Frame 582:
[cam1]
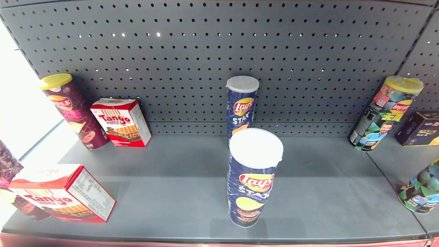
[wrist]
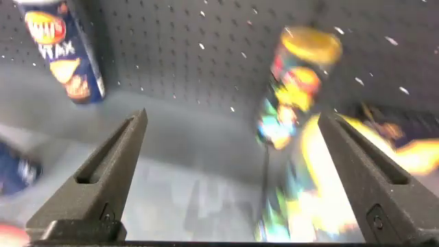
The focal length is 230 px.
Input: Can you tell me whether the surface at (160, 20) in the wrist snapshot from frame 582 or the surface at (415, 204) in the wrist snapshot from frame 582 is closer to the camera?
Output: surface at (415, 204) in the wrist snapshot from frame 582
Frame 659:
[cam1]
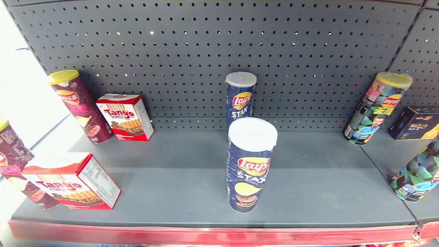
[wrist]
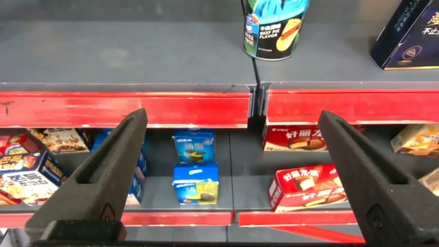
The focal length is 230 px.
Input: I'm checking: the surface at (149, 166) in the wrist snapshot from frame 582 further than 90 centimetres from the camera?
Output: no
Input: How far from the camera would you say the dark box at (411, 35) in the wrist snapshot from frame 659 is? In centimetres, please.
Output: 22
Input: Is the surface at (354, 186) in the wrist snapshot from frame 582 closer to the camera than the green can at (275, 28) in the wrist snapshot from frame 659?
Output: yes
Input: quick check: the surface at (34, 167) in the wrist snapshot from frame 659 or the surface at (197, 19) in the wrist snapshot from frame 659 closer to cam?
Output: surface at (197, 19) in the wrist snapshot from frame 659
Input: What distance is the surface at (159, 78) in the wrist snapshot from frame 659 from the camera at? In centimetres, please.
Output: 25
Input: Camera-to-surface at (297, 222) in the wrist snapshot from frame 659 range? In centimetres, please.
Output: 57
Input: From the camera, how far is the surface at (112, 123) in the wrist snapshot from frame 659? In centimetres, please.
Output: 25
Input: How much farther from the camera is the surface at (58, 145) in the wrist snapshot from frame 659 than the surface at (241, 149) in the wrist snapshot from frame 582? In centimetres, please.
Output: 19
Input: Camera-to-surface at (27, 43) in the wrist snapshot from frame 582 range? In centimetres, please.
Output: 45
